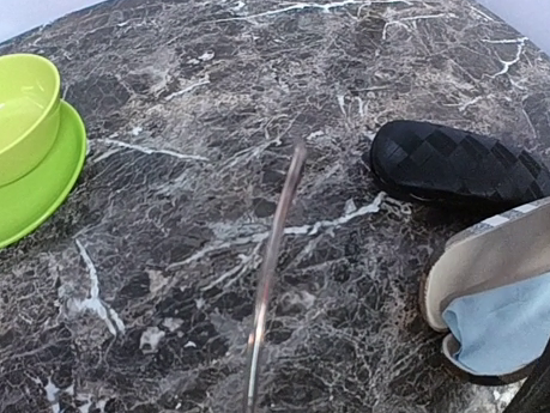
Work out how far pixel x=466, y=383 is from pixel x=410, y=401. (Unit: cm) 4.1 centimetres
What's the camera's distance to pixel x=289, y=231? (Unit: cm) 26.5 centimetres
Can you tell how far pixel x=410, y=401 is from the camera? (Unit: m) 0.211 metres
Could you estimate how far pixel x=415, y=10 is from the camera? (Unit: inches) 18.5 inches
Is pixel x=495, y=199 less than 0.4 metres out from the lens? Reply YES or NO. YES
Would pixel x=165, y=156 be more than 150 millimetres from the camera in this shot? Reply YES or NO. YES
